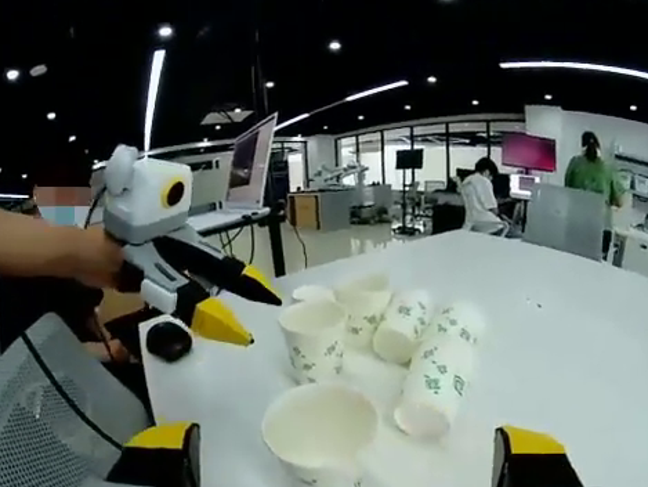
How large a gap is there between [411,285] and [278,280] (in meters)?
0.30

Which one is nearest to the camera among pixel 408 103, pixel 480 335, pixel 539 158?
pixel 480 335

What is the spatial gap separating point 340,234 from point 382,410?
14.741 feet

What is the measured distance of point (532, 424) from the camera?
18.9cm

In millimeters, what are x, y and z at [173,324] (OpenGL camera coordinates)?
(-248, -122, -417)

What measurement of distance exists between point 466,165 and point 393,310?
17.660 ft

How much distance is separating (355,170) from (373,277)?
489.9cm

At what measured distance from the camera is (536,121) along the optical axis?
11.599 feet

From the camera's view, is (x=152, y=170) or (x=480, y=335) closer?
(x=152, y=170)

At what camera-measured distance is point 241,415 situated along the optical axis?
0.839 feet

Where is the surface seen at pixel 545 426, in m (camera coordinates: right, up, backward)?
(0.216, -0.170, -0.180)

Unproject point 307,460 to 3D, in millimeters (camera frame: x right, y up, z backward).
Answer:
(-11, -113, -123)

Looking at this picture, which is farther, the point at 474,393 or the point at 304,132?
the point at 304,132

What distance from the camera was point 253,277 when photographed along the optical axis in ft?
0.89

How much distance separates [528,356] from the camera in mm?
297

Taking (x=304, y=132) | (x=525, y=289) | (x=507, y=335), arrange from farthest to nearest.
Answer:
1. (x=304, y=132)
2. (x=525, y=289)
3. (x=507, y=335)

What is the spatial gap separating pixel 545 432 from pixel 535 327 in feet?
0.77

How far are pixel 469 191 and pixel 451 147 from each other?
3491 millimetres

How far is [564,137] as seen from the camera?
3.21 metres

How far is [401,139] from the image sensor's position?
5169 millimetres

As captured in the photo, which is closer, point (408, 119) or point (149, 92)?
point (149, 92)

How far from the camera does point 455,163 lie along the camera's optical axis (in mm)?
4920

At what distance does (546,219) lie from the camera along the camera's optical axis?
121.1 cm
